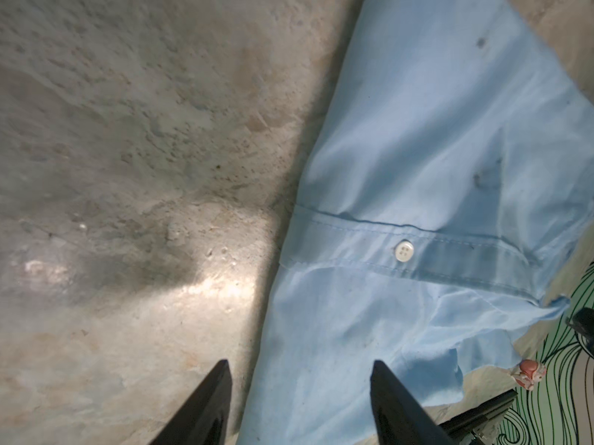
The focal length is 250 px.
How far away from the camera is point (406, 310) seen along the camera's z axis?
0.152 meters

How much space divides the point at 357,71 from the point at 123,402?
17.5 centimetres

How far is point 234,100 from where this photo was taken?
0.099 meters

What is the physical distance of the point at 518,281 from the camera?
13.4 cm

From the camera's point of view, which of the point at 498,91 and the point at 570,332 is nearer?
the point at 498,91

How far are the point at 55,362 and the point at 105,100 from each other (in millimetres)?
96

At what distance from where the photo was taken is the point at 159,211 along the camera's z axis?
0.099 m

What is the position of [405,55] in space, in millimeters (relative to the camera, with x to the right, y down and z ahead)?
(44, -63, 102)

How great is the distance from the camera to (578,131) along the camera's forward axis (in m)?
0.158

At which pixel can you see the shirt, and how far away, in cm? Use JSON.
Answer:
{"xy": [430, 154], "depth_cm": 11.9}

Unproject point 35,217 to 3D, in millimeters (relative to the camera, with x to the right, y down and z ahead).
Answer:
(-85, -2, 83)

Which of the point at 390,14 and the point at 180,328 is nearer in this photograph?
the point at 390,14

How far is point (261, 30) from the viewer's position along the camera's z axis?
3.79 inches

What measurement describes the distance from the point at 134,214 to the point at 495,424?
36.70 inches

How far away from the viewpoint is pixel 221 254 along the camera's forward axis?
0.384ft

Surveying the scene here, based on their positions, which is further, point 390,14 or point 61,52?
point 390,14

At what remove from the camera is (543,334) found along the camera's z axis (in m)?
0.563

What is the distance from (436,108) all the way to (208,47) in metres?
0.098
